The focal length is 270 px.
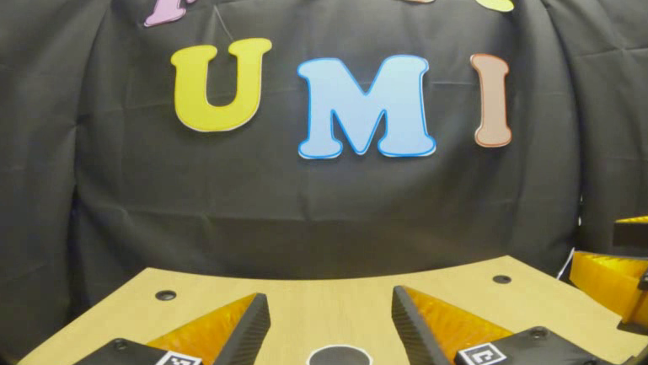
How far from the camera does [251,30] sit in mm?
721

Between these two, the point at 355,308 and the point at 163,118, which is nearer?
the point at 355,308

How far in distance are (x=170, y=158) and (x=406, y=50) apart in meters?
0.84

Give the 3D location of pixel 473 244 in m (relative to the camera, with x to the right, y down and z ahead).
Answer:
(0.495, 0.240, 0.780)

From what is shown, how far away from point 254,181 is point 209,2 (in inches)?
30.47

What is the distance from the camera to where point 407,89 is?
0.74 meters

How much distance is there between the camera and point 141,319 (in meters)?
0.41

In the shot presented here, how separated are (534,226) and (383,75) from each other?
2.698 feet

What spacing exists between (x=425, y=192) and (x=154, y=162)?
867 millimetres

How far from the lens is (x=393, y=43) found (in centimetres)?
72.6

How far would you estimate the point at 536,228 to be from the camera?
77.1 cm

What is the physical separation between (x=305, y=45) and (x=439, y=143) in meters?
0.53

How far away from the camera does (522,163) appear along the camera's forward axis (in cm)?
74.4

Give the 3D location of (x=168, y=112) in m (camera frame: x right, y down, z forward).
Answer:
(-0.502, -0.252, 0.742)

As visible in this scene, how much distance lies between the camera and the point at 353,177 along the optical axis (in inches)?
30.31

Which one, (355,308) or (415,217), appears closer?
(355,308)

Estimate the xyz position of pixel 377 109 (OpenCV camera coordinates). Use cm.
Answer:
(15.4, -24.0, 74.3)

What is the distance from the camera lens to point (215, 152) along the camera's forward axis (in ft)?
2.48

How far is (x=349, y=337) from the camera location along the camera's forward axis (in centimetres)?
46.2

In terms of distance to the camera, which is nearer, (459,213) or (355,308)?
(355,308)

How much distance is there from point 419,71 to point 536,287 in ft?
2.64
